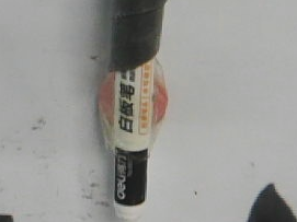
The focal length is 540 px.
From the camera's viewpoint, the farther of pixel x=242, y=208 and the uncapped black marker near x=133, y=100 is pixel x=242, y=208.
From the uncapped black marker near x=133, y=100 to pixel x=23, y=39 it is 5.6 cm.
Pixel x=242, y=208 and pixel x=271, y=79 sit about 6.7 cm from each other.
The range from the camera to pixel x=154, y=150 is 25.0 cm.
The camera's distance to pixel x=27, y=18 comes out to 22.5 cm.
Straight-line distance, pixel x=27, y=18 to pixel x=154, y=50: 5.8 cm.
The z-distance from the camera to pixel x=182, y=76 is 23.6 cm.
